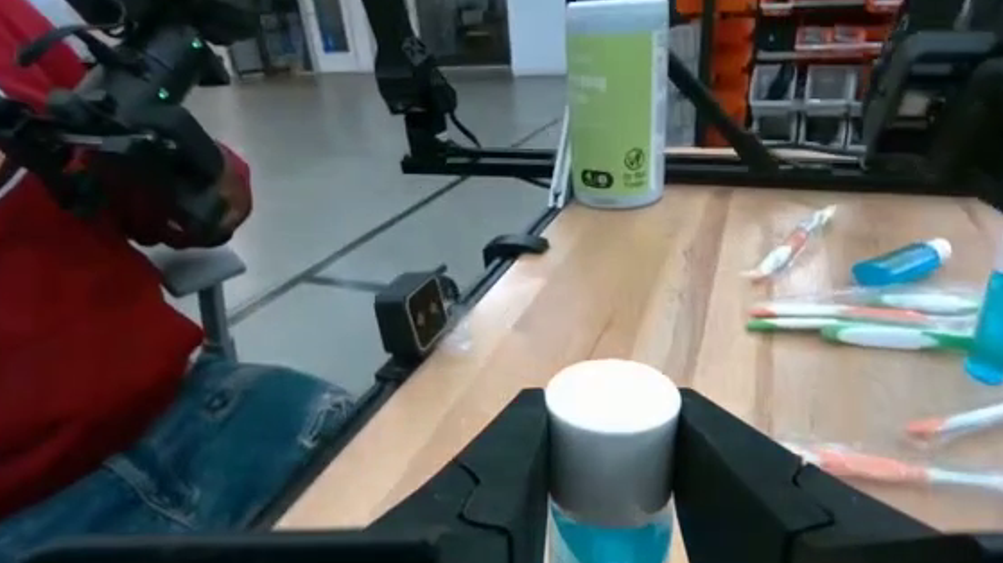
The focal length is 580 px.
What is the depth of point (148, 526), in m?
0.546
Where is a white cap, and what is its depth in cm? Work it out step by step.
Pixel: (612, 398)
Opposite edges: (613, 361), (613, 526)
Span in the image = 526 - 361 = 165 px
Physical span ≈ 2.8 cm
Distance = focal length · physical span / span in the image = 580 · 2.8 / 165 = 9.8 cm
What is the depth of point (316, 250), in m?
2.717
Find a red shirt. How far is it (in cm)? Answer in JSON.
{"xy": [87, 345], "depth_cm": 53.8}
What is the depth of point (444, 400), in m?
0.364
